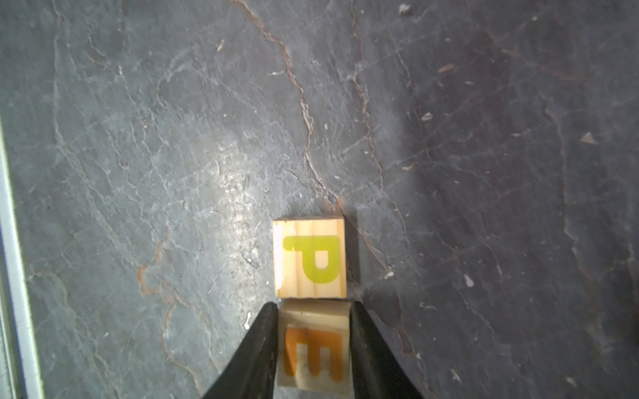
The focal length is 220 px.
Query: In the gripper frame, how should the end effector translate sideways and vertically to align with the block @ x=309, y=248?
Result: left 0.1 inches, then up 1.1 inches
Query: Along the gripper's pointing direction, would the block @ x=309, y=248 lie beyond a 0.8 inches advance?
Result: no
